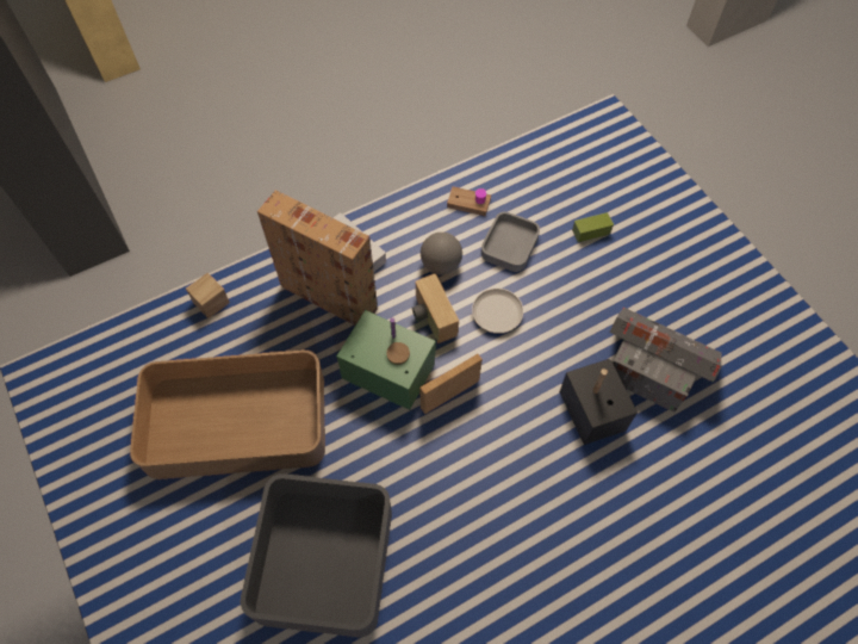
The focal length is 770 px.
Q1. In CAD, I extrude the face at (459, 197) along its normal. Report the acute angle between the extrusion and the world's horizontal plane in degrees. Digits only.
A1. 89

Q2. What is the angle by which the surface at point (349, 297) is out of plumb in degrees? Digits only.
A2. 0

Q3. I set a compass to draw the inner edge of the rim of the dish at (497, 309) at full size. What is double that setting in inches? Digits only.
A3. 3.0

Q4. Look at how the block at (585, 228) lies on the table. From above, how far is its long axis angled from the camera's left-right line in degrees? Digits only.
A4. 17

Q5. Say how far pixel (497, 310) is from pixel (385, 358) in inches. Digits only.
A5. 8.5

